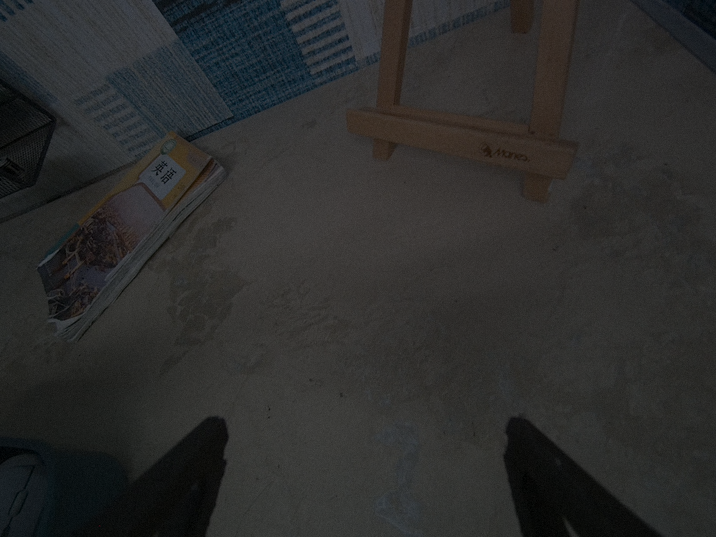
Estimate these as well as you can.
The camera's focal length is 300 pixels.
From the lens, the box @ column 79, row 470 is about 0.235 metres away.
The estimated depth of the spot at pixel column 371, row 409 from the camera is 0.225 metres.
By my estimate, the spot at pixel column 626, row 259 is 0.210 metres from the camera.
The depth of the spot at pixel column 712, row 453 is 0.158 metres.
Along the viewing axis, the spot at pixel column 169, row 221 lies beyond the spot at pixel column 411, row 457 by 0.174 metres.
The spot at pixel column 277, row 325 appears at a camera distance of 0.284 metres.
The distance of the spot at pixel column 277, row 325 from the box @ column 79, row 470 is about 0.171 metres.
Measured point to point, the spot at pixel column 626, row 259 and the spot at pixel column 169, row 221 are 0.458 metres apart.
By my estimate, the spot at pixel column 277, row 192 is 0.365 metres from the camera.
